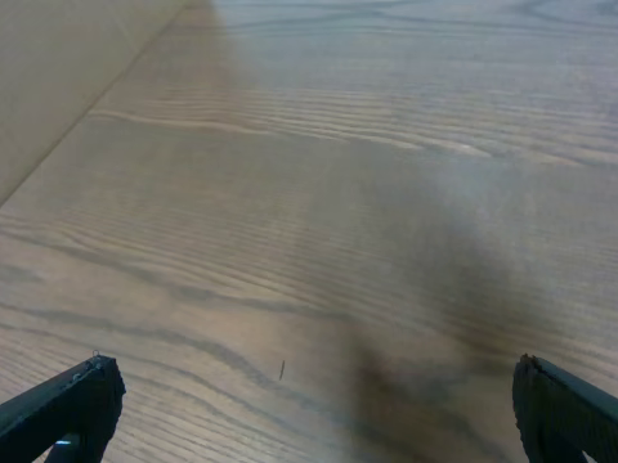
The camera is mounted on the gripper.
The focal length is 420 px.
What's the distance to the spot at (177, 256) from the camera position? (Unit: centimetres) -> roughly 38.4 centimetres
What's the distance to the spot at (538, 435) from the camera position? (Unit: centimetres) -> roughly 8.1 centimetres
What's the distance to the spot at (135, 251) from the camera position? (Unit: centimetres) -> roughly 39.8 centimetres
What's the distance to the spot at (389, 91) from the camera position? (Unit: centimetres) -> roughly 45.6 centimetres
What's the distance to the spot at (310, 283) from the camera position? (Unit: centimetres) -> roughly 33.8 centimetres
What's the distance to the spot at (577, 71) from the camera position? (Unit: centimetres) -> roughly 41.2 centimetres
